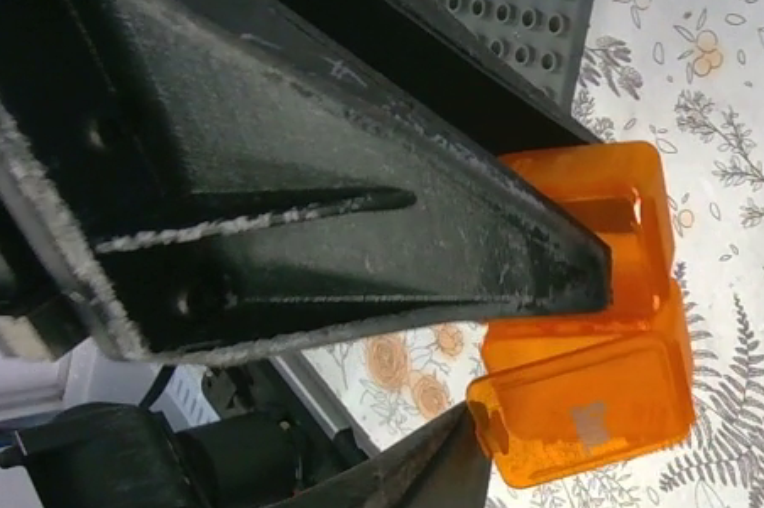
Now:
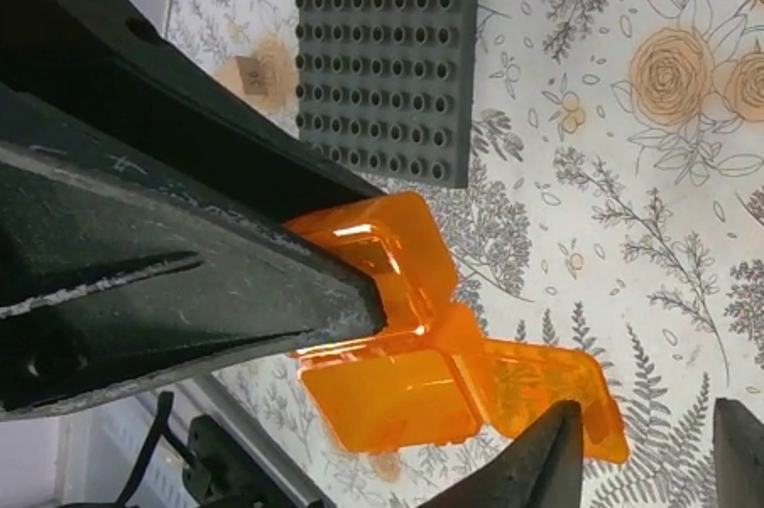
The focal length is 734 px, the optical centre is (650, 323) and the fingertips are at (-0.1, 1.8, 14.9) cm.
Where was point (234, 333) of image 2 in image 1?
[426, 291]
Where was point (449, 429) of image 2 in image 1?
[631, 424]
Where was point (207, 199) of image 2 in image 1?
[433, 127]
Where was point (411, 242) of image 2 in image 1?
[650, 206]
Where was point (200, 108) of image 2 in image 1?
[402, 8]
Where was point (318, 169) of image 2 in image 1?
[531, 101]
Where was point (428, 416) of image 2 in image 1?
[610, 406]
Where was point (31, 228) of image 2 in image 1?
[205, 135]
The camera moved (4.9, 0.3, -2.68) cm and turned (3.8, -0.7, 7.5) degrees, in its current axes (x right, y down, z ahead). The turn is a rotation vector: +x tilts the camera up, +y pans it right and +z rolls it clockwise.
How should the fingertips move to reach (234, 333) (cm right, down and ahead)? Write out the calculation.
In image 1: (426, 291)
Lens distortion: small
Corrected for the turn = (426, 291) rotated by (-3.8, 0.7, -7.5) degrees = (437, 368)
Shift in x = 437 − 234 = 203 px
Pixels from centre = 437 − 650 = -213 px
Depth = (focal length × move right − pixels from centre × move ahead) ÷ shift = (734 × 4.9 − (-213) × (-2.68)) ÷ 203 = (3596.6 − 570.84) ÷ 203 = 3025.76 ÷ 203 = 14.9 cm
Right of the camera ≈ -8.6 cm
Down from the camera ≈ 0.2 cm
From the fingertips = (right, down, depth) − fingertips = (-8.6, 0.2, 14.9) − (-0.1, 1.8, 14.9) = (-8.5, -1.6, 0.0) cm
Is that point where the fingertips would close? no
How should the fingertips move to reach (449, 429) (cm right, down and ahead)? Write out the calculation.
In image 1: (631, 424)
Lens distortion: small
Corrected for the turn = (631, 424) rotated by (-3.8, 0.7, -7.5) degrees = (656, 475)
Shift in x = 656 − 449 = 207 px
Pixels from centre = 656 − 650 = 6 px
Depth = (focal length × move right − pixels from centre × move ahead) ÷ shift = (734 × 4.9 − 6 × (-2.68)) ÷ 207 = (3596.6 − (-16.08)) ÷ 207 = 3612.68 ÷ 207 = 17.5 cm
Right of the camera = (x − centre x) × depth ÷ focal length = (449 − 650) × 17.5 ÷ 734 = -4.8 cm
Down from the camera = (y − centre y) × depth ÷ focal length = (429 − 323) × 17.5 ÷ 734 = 2.5 cm
From the fingertips = (right, down, depth) − fingertips = (-4.8, 2.5, 17.5) − (-0.1, 1.8, 14.9) = (-4.7, 0.7, 2.6) cm
Is that point where the fingertips would close? no
